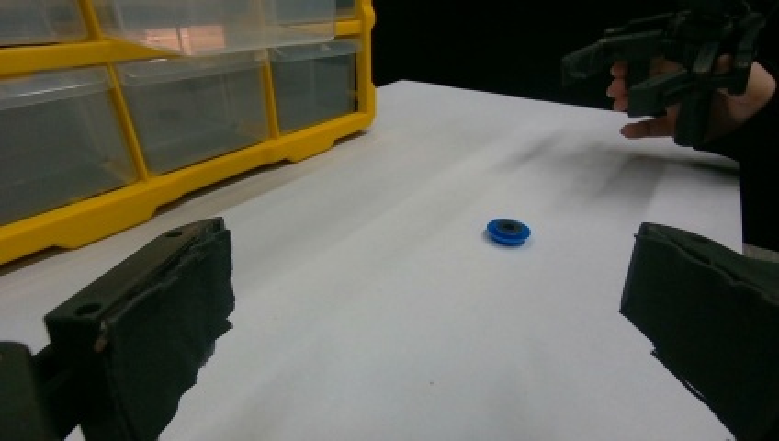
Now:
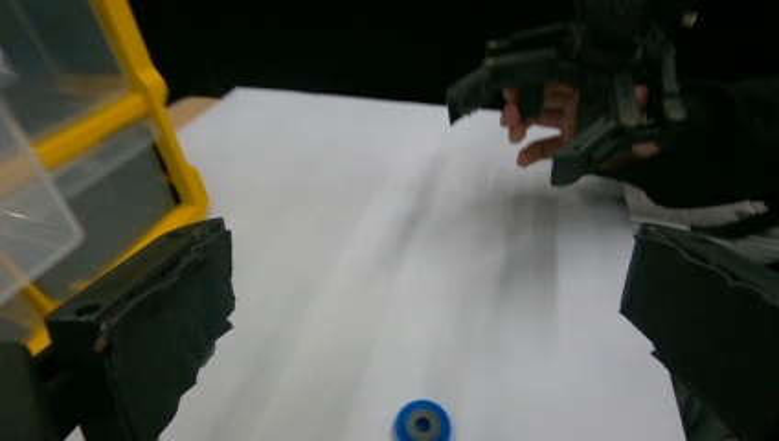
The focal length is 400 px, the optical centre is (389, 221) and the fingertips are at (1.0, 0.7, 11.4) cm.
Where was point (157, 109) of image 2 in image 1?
[366, 33]
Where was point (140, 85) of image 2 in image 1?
[362, 14]
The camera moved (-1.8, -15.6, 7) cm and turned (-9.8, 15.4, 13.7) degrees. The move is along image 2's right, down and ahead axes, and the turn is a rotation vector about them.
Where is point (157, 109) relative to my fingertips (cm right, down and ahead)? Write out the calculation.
Same point in image 1: (366, 33)
Lens distortion: small
Corrected for the turn = (366, 33) rotated by (9.8, -15.4, -13.7) degrees = (183, -50)
Disparity in y = -50 − 109 = -159 px
Pixels from centre = -50 − 221 = -271 px
Depth = (focal length × move down − pixels from centre × move ahead) ÷ disparity = (400 × (-15.6) − (-271) × 7) ÷ (-159) = (-6240 − (-1897)) ÷ (-159) = -4343 ÷ (-159) = 27.3 cm
Right of the camera ≈ -16.0 cm
Down from the camera ≈ -7.7 cm
Offset = (right, down, depth) − fingertips = (-16.0, -7.7, 27.3) − (1.0, 0.7, 11.4) = (-17.0, -8.4, 15.9) cm
Is that point where the fingertips would close? no
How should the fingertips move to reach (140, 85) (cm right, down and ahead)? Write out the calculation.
Same point in image 1: (362, 14)
Lens distortion: small
Corrected for the turn = (362, 14) rotated by (9.8, -15.4, -13.7) degrees = (171, -74)
Disparity in y = -74 − 85 = -159 px
Pixels from centre = -74 − 221 = -295 px
Depth = (focal length × move down − pixels from centre × move ahead) ÷ disparity = (400 × (-15.6) − (-295) × 7) ÷ (-159) = (-6240 − (-2065)) ÷ (-159) = -4175 ÷ (-159) = 26.3 cm
Right of the camera = (x − centre x) × depth ÷ focal length = (140 − 389) × 26.3 ÷ 400 = -16.4 cm
Down from the camera = (y − centre y) × depth ÷ focal length = (85 − 221) × 26.3 ÷ 400 = -8.9 cm
Offset = (right, down, depth) − fingertips = (-16.4, -8.9, 26.3) − (1.0, 0.7, 11.4) = (-17.4, -9.6, 14.9) cm
Is that point where the fingertips would close? no
